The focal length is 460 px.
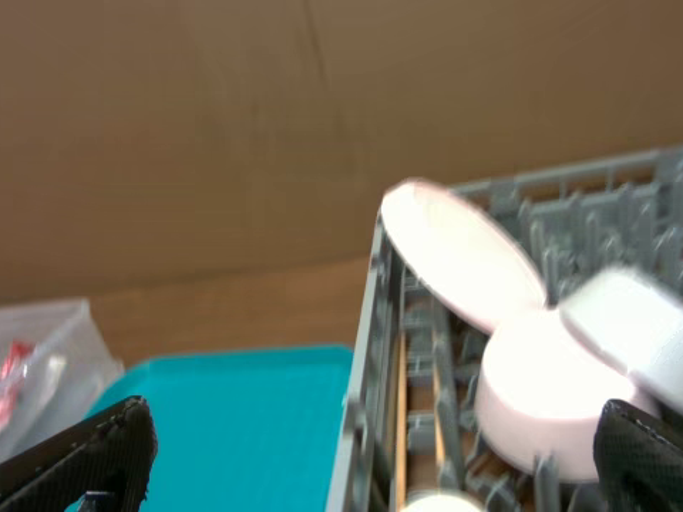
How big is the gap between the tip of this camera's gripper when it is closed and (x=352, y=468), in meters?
0.187

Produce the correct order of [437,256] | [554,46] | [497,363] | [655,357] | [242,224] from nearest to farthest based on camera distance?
[655,357], [497,363], [437,256], [554,46], [242,224]

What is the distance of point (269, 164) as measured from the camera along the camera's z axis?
634mm

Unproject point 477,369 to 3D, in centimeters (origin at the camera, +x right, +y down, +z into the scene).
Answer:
(12.1, 10.0, 40.2)

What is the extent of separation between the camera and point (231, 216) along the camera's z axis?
2.267 ft

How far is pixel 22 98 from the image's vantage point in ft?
2.161

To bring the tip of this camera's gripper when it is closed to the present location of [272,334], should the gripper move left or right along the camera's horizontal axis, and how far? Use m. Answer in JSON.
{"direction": "left", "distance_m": 0.089}

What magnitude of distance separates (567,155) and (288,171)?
0.360m

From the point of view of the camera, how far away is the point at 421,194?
0.403 metres

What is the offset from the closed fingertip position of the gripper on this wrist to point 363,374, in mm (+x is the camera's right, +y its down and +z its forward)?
(9, 47, 223)

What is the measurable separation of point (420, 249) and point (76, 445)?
0.290 metres

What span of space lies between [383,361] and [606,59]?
0.418 meters

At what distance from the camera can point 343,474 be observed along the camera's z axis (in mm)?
253

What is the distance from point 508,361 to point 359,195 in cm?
37.9

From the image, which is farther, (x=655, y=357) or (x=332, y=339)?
(x=332, y=339)

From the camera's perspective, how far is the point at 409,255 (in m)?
0.346

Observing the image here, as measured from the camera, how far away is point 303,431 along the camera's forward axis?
41.4cm

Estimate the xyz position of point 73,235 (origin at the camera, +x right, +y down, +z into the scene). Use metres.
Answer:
(-0.432, -0.033, 0.772)

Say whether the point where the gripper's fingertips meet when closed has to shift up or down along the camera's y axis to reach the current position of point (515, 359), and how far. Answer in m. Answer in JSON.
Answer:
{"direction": "down", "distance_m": 0.033}

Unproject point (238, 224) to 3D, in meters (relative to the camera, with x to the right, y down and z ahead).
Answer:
(-0.151, -0.047, 0.694)

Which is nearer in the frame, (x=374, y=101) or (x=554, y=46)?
(x=554, y=46)

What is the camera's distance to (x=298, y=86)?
572mm

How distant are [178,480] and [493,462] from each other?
266mm

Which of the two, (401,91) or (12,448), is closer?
(12,448)

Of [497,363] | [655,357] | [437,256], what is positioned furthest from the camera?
[437,256]

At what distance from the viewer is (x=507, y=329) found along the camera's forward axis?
0.322 metres

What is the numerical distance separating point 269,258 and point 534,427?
20.26 inches
